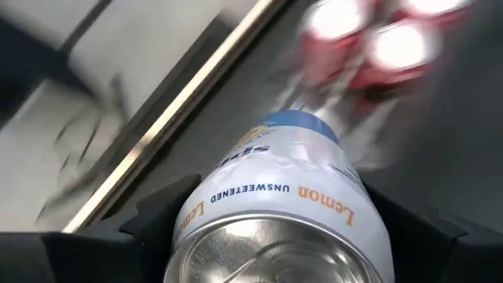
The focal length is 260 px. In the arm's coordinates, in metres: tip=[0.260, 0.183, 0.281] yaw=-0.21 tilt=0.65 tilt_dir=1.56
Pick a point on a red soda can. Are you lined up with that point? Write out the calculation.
Red soda can: pixel (404, 44)
Where the gripper would land, going straight down: (277, 188)
Offset right in the picture ≈ 0.127 m
Offset up in the picture ≈ 0.160 m
Picture right, in the arm's axes = (cos(yaw), sin(yaw)) = (cos(-0.21), sin(-0.21)) = (0.978, -0.208)
Picture up, in the arm's axes = (-sin(yaw), cos(yaw)) = (0.208, 0.978)
Move = offset right × picture right + offset up × picture up = 0.127 × (0.978, -0.208) + 0.160 × (0.208, 0.978) = (0.157, 0.130) m
New position = tip + move = (0.260, 0.183) + (0.157, 0.130) = (0.417, 0.313) m
Length of the move = √(0.157² + 0.130²) = 0.204 m
Lined up (within 0.02 m)? 0.204 ≥ 0.02, so no
